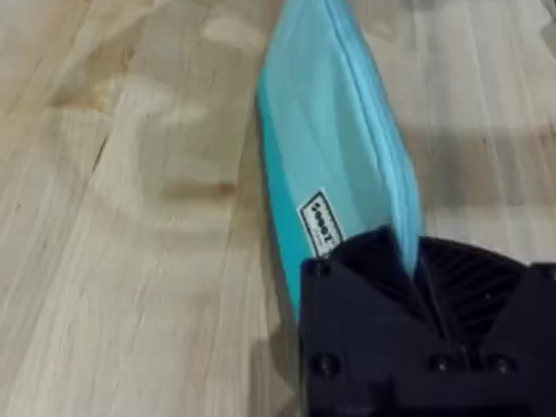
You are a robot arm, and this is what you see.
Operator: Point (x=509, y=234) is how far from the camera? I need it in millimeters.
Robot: 323 mm.
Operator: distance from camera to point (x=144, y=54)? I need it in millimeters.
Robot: 362 mm.
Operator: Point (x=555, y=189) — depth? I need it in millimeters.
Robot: 348 mm.
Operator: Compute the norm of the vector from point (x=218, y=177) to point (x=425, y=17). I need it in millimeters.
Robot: 257 mm.
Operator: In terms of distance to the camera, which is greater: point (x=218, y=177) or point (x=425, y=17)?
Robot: Point (x=425, y=17).
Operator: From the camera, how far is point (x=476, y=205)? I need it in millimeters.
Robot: 332 mm.
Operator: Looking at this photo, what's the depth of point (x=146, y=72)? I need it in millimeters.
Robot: 354 mm.
